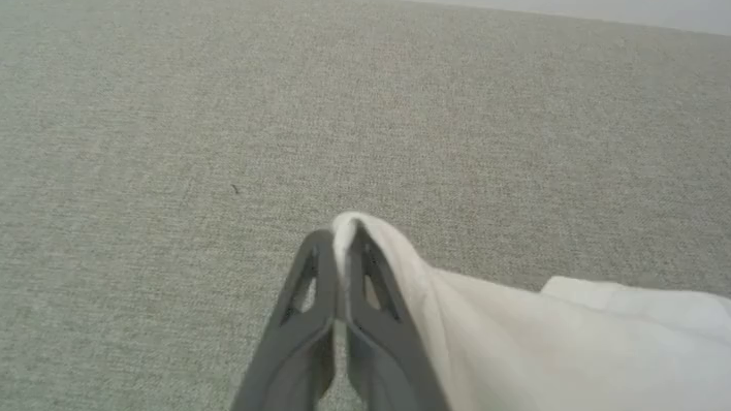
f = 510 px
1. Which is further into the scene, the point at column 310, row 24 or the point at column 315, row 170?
the point at column 310, row 24
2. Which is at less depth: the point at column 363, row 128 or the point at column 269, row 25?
the point at column 363, row 128
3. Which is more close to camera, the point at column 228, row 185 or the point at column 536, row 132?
the point at column 228, row 185
